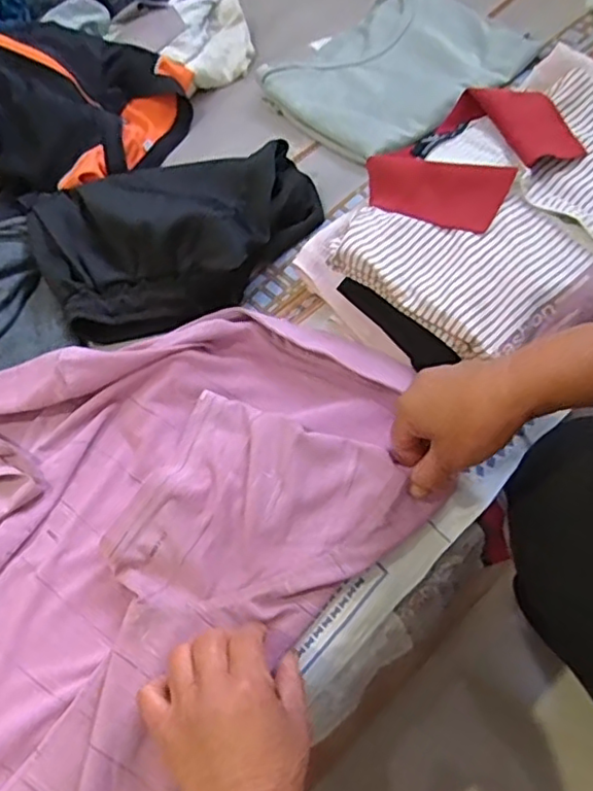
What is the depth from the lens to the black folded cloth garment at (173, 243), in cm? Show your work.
Edges: (43, 279), (319, 196)
Actual size across the view ≈ 27.1 cm
Size in pixels = √((319 - 43)² + (279 - 196)²) = 288 px
Focal length ≈ 650 px
Distance from the camera = focal length · actual size / size in pixels = 650 · 27.1 / 288 = 61.2 cm
